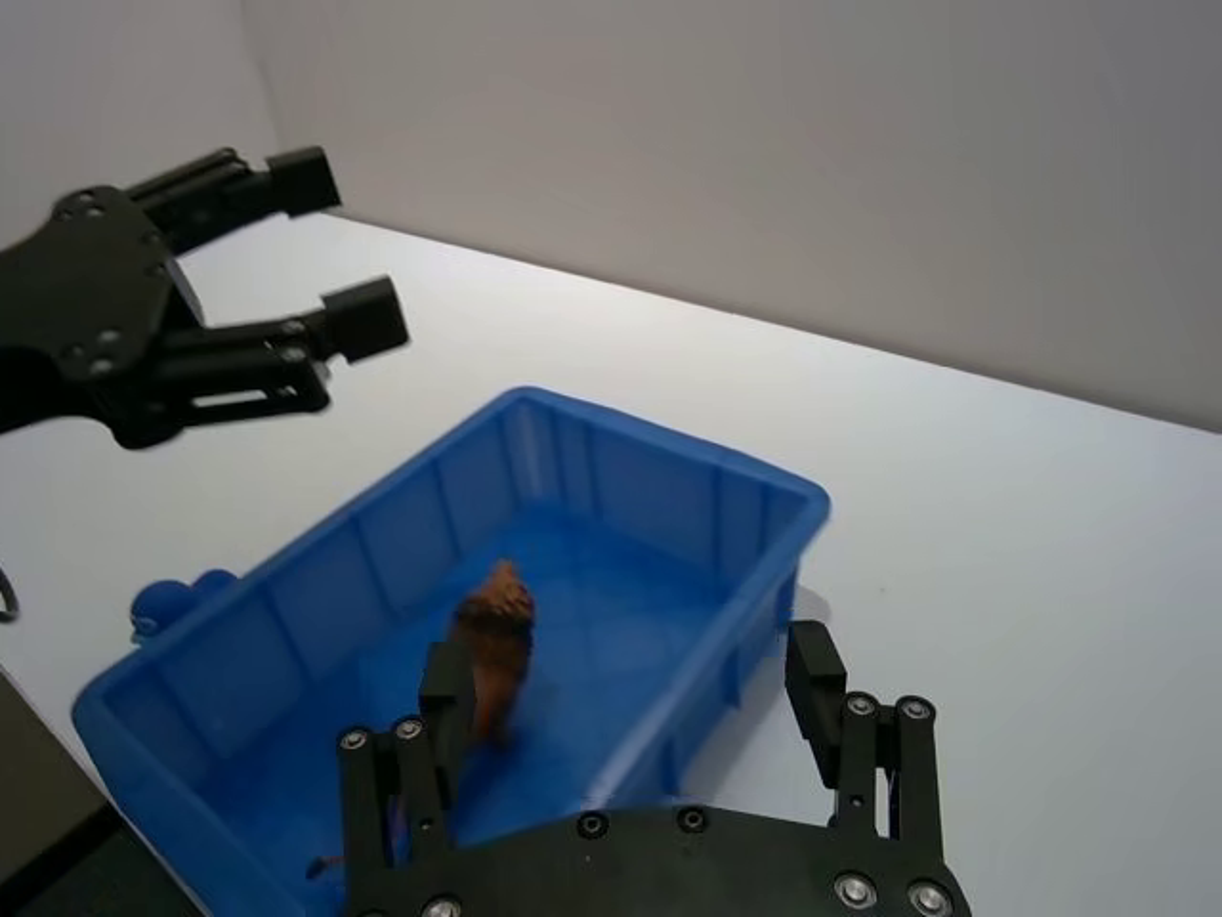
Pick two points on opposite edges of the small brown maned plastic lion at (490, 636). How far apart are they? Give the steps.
True span ~ 7.3 cm
Edge pixels: (483, 741), (496, 566)
Span in pixels = sqrt((496 - 483)**2 + (741 - 566)**2) = 175 px
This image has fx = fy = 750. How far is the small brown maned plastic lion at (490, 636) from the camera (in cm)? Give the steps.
Depth = focal length * true span / span in pixels = 750 * 7.3 / 175 = 31.3 cm
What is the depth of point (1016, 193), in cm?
44.2
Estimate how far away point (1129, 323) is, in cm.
44.1
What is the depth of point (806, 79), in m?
0.481
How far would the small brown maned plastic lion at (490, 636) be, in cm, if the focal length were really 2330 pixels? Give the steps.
Depth = focal length * true span / span in pixels = 2330 * 7.3 / 175 = 97.2 cm
